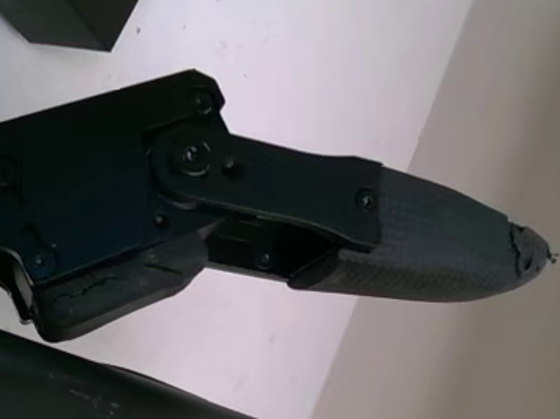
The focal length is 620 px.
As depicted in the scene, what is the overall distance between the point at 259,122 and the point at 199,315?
0.142 meters

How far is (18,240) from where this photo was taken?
76 mm

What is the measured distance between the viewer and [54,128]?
0.271 feet

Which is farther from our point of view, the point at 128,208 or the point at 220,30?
the point at 220,30

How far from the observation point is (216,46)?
371 mm

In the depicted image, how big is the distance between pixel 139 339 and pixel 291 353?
0.276m

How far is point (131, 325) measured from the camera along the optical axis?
34.2 cm

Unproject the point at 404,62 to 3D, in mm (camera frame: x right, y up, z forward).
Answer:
(141, 168, 742)

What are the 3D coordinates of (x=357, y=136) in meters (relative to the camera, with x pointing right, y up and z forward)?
(0.078, 0.074, 0.654)

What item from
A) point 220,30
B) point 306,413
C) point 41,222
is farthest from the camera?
point 306,413

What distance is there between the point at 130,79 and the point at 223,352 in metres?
0.234

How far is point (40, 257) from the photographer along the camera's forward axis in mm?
77

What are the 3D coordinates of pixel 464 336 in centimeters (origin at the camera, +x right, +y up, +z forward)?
(25.6, -17.8, 87.0)

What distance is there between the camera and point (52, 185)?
0.080 m

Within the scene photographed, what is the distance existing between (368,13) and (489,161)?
0.522 m

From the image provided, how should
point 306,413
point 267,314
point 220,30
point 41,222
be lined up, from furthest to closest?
point 306,413
point 267,314
point 220,30
point 41,222

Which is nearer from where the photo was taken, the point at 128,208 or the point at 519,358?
the point at 128,208

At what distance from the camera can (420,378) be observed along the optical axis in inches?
32.98

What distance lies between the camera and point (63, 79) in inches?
10.30

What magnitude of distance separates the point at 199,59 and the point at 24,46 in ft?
0.427

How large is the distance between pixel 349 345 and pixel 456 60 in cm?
47.2

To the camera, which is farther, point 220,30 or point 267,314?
point 267,314

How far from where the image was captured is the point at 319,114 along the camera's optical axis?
548 mm
